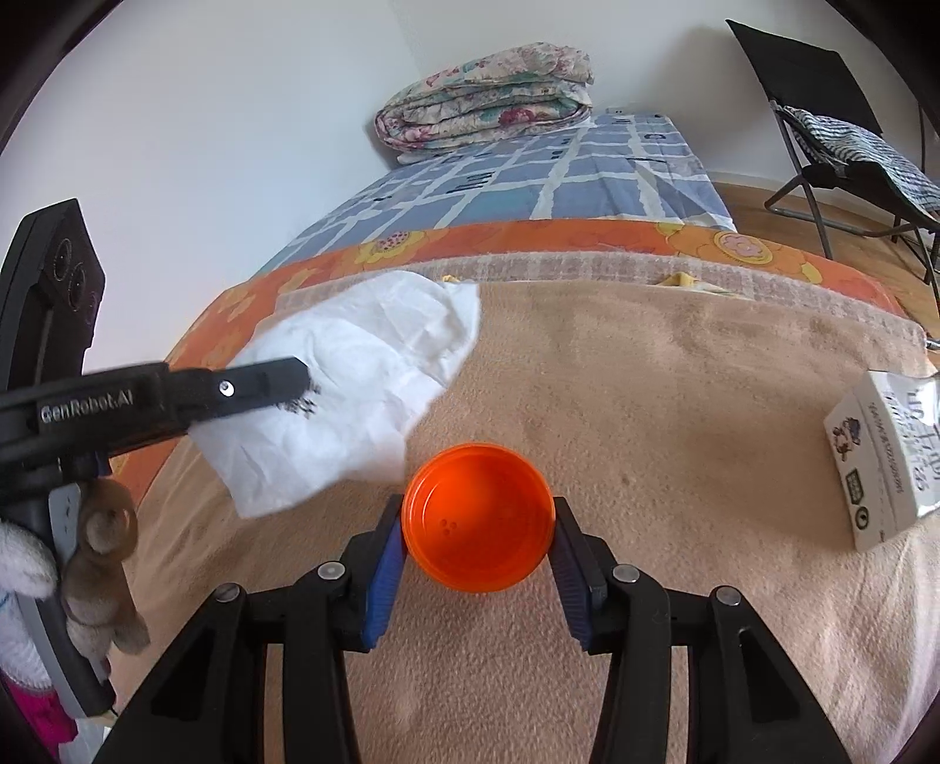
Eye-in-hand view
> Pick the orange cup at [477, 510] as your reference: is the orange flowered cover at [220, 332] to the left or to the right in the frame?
left
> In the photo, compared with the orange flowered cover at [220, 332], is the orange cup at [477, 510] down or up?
down
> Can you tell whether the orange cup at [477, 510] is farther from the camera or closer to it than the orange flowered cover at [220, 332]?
closer
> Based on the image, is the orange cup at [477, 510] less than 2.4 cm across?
no
